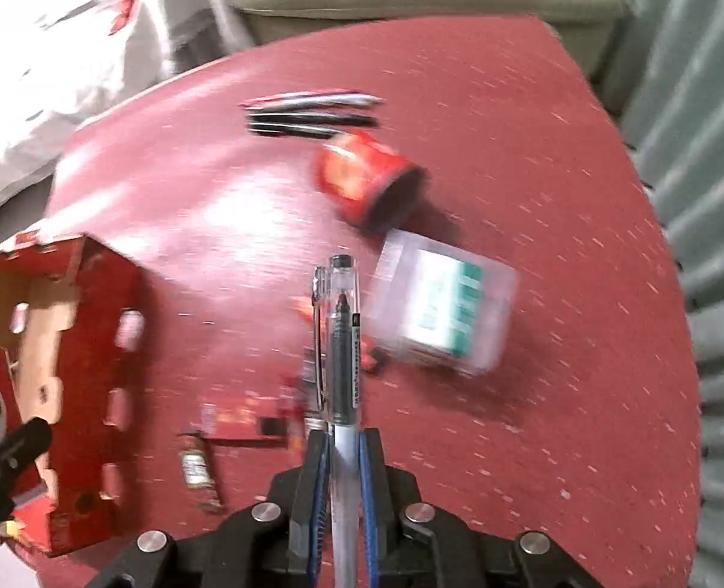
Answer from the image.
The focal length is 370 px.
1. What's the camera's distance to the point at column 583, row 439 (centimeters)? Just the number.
23.8
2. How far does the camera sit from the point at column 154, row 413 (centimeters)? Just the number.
29.1
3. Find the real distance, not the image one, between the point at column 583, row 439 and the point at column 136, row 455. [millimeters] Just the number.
397
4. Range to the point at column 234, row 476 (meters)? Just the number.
0.266
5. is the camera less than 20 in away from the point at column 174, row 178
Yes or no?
yes
